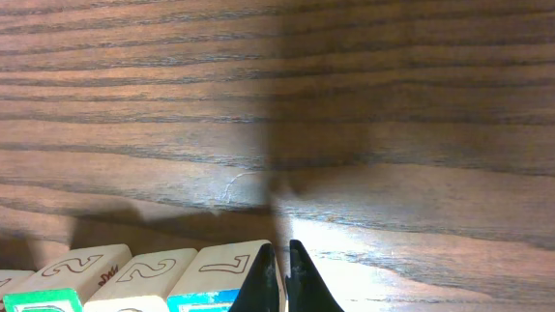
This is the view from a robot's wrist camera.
point <466, 265> camera depth (millimetres) ... 112
true distance point <466, 265> to point <42, 184> (millimetres) ... 169
distant one of point <541, 179>, point <42, 184> ... point <42, 184>
